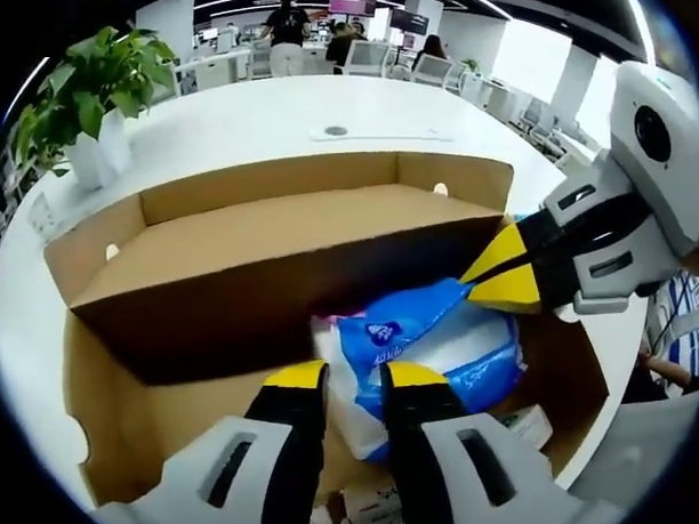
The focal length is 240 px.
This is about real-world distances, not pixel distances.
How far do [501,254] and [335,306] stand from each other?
0.325 ft

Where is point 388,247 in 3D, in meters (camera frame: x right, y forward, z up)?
(0.020, 0.121, 0.007)

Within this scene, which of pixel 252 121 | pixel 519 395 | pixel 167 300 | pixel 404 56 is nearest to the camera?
pixel 167 300

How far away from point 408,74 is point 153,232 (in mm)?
3211

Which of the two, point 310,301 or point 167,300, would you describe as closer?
point 167,300

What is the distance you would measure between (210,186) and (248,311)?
15.3 centimetres

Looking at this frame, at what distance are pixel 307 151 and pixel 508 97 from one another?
16.108ft

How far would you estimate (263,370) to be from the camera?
5.82 inches

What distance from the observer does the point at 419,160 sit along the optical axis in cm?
22.7

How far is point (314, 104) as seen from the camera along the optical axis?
0.461 metres

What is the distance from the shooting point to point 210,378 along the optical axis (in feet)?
0.449

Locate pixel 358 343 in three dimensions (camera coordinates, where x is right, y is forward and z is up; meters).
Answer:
(0.004, 0.122, -0.043)

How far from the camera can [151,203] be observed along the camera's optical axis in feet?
0.588

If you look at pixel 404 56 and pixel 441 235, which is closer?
pixel 441 235

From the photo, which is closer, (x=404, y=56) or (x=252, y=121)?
(x=252, y=121)

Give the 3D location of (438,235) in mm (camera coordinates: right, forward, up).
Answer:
(50, 129, 15)

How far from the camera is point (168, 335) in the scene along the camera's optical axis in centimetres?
10.6

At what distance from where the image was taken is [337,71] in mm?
1968

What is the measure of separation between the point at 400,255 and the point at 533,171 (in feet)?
1.788

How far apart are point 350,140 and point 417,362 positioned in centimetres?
34.4

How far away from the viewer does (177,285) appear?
8.8cm

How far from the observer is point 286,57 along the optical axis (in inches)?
69.33

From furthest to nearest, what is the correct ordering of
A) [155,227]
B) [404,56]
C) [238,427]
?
1. [404,56]
2. [155,227]
3. [238,427]
